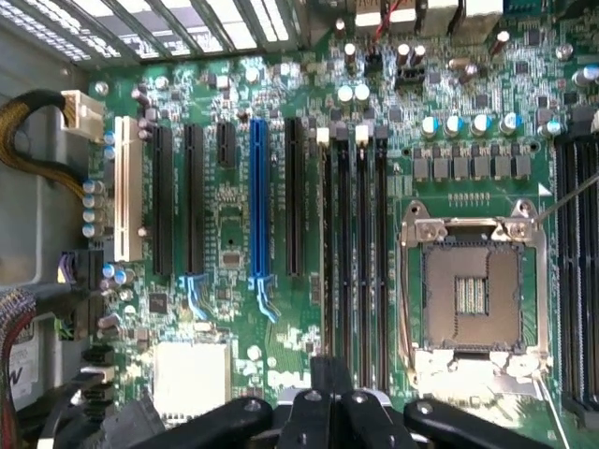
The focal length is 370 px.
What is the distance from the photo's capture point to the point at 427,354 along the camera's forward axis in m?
0.199

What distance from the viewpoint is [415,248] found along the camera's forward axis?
20.4cm

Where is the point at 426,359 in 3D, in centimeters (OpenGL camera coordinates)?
(6.9, -7.1, -19.9)

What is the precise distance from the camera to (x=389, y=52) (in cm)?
20.9

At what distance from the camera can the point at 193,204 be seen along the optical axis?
0.723 ft

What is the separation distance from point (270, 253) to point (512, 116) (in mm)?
151

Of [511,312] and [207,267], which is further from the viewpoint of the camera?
[207,267]

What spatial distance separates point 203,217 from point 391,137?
120 millimetres

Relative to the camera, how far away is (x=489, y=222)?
0.197 metres

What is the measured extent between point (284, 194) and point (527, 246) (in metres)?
0.136

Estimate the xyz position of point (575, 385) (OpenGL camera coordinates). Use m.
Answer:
(0.143, -0.081, -0.189)

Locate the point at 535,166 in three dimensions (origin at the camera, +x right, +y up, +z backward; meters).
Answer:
(0.127, 0.034, -0.196)

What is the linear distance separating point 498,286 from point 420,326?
4.7 centimetres

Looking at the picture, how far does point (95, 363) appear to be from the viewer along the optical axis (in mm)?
228

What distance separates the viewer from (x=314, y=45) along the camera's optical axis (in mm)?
217

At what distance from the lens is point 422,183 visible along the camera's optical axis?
0.672 feet

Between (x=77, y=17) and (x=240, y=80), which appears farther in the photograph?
(x=240, y=80)

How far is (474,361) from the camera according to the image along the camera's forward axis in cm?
19.5

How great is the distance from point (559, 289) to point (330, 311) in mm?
121

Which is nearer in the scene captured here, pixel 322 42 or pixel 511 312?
pixel 511 312

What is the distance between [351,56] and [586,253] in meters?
0.162
